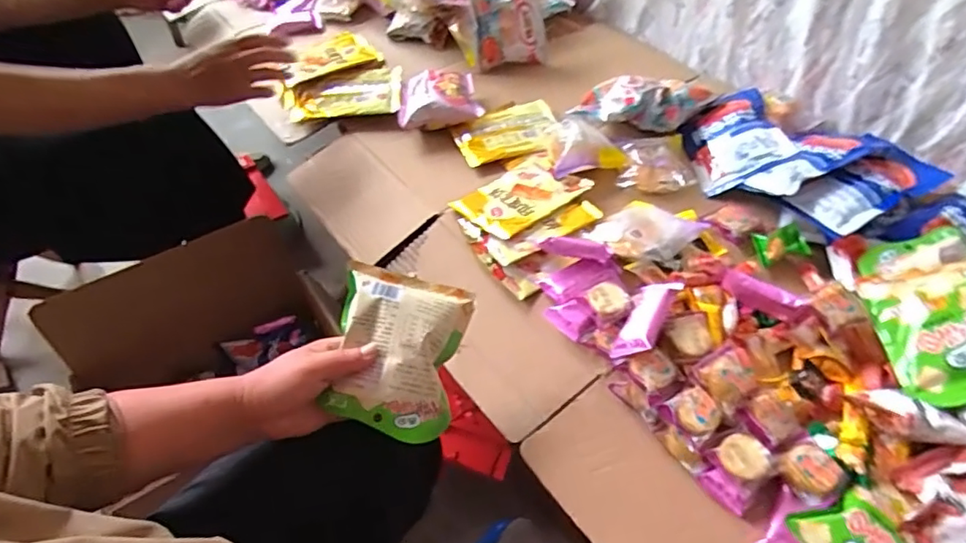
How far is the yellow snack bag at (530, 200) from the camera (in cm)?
72.7
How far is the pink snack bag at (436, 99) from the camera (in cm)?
83.5
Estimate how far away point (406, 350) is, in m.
0.52
